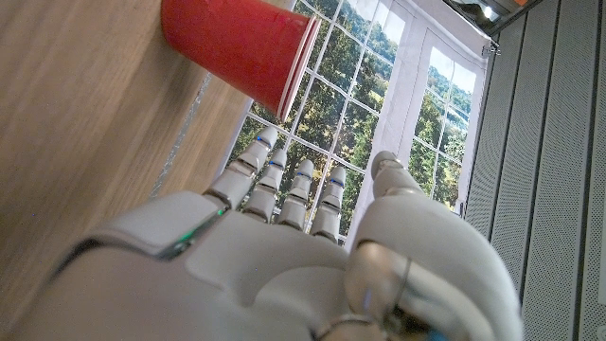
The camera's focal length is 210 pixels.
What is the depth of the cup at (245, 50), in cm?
17.9
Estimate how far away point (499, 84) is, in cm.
175.5
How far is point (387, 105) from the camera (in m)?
0.740
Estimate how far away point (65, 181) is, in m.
0.153
